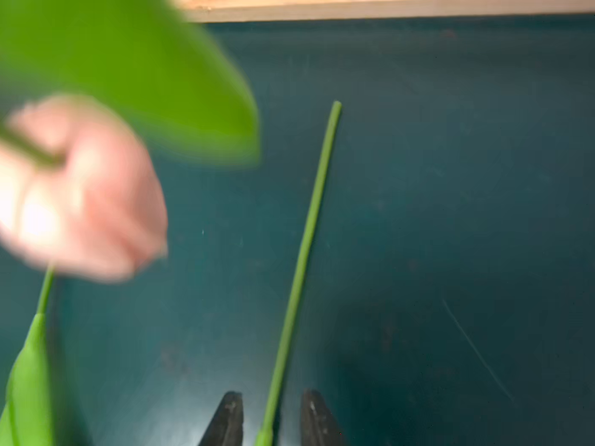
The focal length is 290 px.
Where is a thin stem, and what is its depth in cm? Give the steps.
Position in the image: (297, 288)
Endpoints: (266, 431), (336, 101)
Apparent span = sqrt((336 - 266)**2 + (431 - 101)**2) = 337 px
Real span ~ 17.0 cm
Depth = focal length * real span / apparent span = 290 * 17.0 / 337 = 14.6 cm
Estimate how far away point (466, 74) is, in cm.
15.5
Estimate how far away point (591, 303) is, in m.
0.117
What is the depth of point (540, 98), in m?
0.142
